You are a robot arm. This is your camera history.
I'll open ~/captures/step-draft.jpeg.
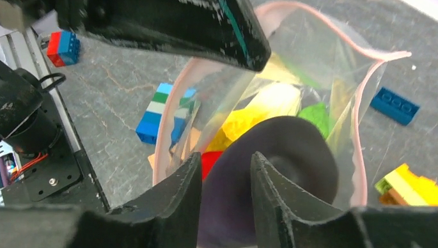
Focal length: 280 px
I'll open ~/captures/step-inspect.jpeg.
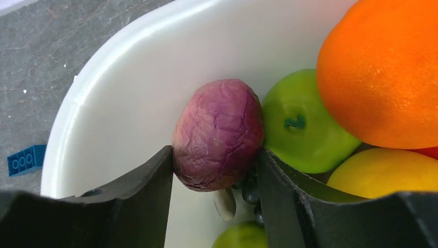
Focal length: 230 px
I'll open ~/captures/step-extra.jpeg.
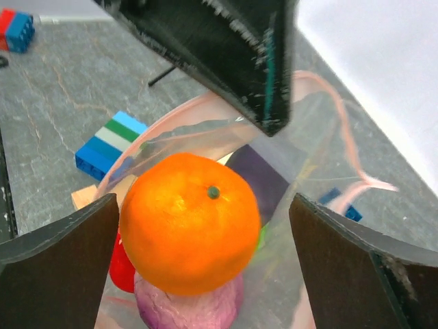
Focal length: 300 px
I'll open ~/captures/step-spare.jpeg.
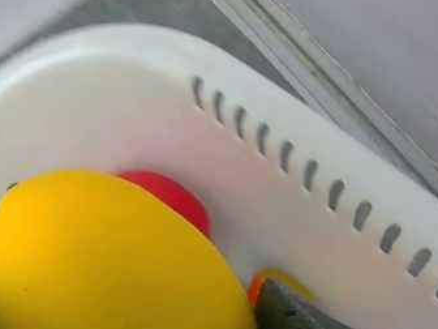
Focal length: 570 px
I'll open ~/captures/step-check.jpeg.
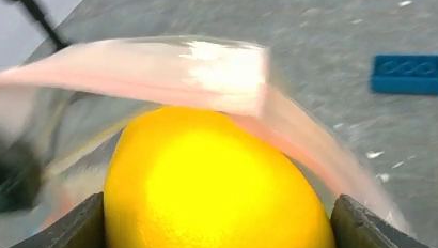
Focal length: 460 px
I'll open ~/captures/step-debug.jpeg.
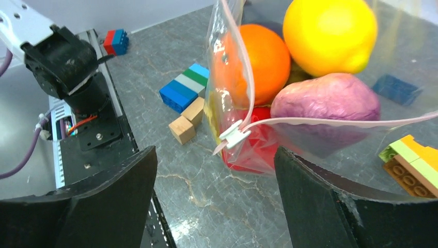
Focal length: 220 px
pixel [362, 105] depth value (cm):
14
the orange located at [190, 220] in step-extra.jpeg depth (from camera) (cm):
13
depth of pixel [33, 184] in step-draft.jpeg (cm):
40
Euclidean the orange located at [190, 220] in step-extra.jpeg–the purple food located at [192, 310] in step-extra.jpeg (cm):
7
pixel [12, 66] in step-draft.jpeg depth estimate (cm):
54
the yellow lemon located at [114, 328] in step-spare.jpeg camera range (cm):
11
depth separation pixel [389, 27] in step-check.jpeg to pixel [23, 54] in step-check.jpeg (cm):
26
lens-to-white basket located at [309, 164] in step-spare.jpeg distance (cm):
22
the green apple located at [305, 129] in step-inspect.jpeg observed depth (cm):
14
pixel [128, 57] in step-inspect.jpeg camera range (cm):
11
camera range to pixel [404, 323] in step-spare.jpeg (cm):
24
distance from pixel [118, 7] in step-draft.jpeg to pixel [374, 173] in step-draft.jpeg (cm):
39
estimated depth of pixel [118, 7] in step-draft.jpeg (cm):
11
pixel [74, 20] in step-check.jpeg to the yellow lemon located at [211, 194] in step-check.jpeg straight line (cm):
63
